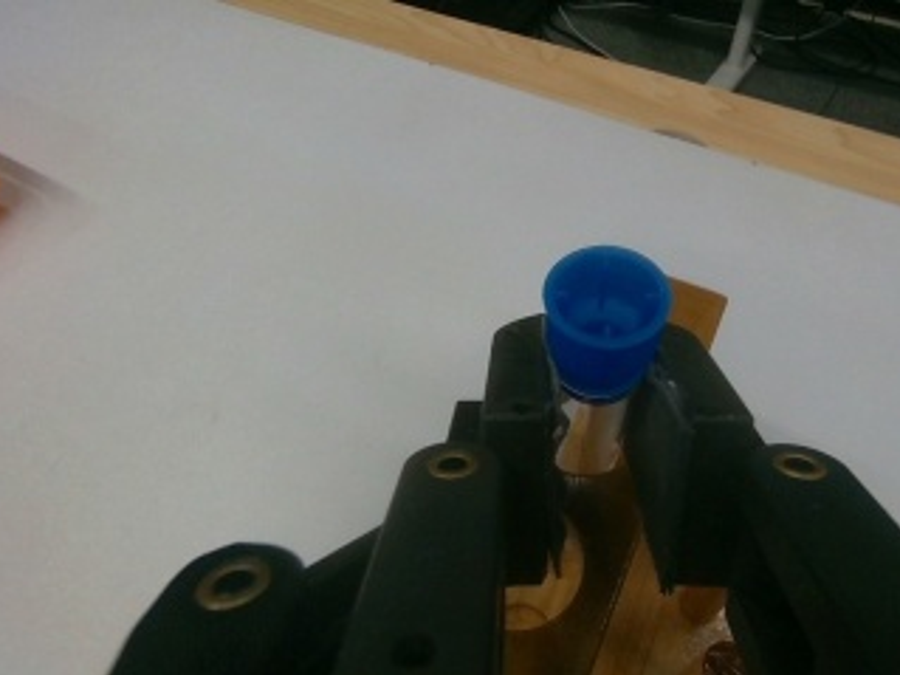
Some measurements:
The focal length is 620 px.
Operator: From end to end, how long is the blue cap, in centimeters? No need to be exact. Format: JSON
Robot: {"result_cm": 2}
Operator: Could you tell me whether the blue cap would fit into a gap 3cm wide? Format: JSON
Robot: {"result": true}
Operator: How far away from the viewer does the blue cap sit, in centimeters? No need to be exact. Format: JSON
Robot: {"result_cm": 8}
